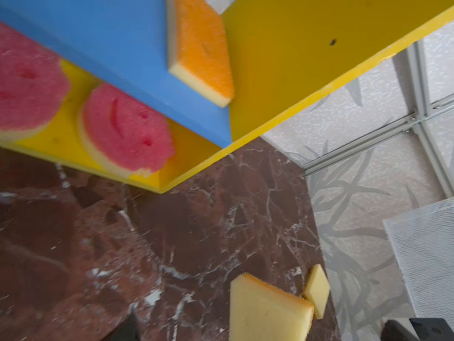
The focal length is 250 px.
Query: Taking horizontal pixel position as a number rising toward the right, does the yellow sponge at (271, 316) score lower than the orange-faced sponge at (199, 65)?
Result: no
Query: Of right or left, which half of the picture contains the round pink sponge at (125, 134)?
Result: left
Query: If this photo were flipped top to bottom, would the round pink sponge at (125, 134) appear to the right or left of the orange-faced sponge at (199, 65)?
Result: left
